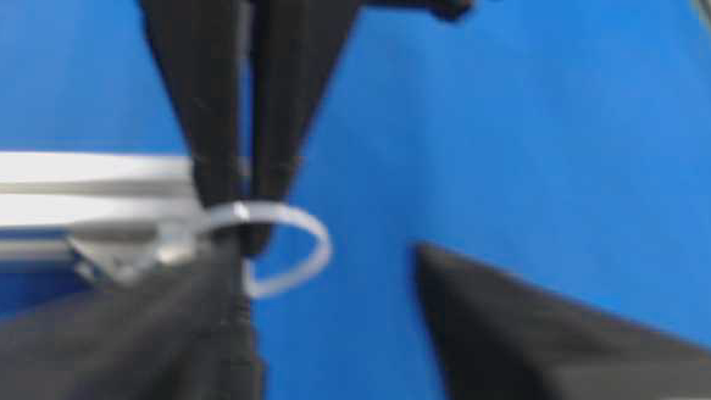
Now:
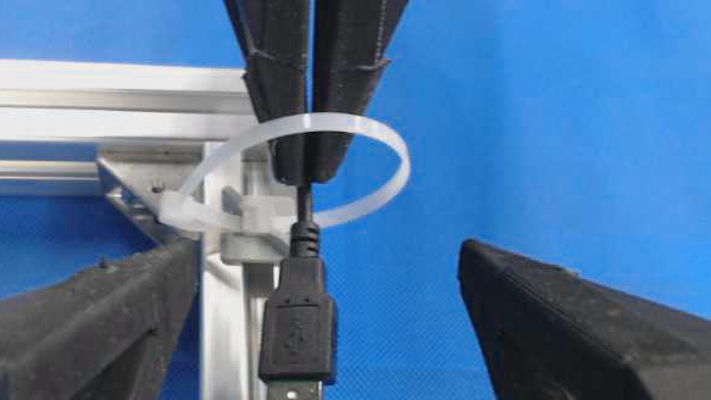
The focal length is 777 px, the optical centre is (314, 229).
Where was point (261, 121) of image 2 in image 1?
[206, 207]
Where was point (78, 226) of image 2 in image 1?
[50, 297]
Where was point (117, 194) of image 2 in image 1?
[85, 269]
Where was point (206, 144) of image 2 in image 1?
[160, 224]
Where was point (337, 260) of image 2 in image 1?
[277, 320]
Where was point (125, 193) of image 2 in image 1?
[92, 268]
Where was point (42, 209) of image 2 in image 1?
[17, 283]
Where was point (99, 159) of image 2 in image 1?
[70, 239]
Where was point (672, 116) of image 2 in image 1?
[575, 181]
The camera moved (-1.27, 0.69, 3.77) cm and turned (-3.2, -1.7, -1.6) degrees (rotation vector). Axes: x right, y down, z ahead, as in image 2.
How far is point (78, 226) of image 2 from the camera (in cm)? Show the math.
Same point in image 1: (50, 297)
Lens distortion: small
Without the rotation = (50, 297) rotated by (3.2, 1.7, 1.6) degrees = (75, 246)
Shift in y = 246 - 226 = 20 px
Pixels from centre = 246 - 229 = 17 px
Depth = (focal length · move down - pixels from centre · move ahead) / shift = (777 · 0.69 - 17 · 3.77) / 20 = (536.13 - 64.09) / 20 = 472.04 / 20 = 23.6 cm
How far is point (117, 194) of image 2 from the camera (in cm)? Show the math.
Same point in image 1: (85, 269)
Lens distortion: small
Without the rotation = (85, 269) rotated by (3.2, 1.7, 1.6) degrees = (110, 219)
Shift in y = 219 - 194 = 25 px
Pixels from centre = 219 - 229 = -10 px
Depth = (focal length · move down - pixels from centre · move ahead) / shift = (777 · 0.69 - (-10) · 3.77) / 25 = (536.13 - (-37.7)) / 25 = 573.83 / 25 = 23.0 cm
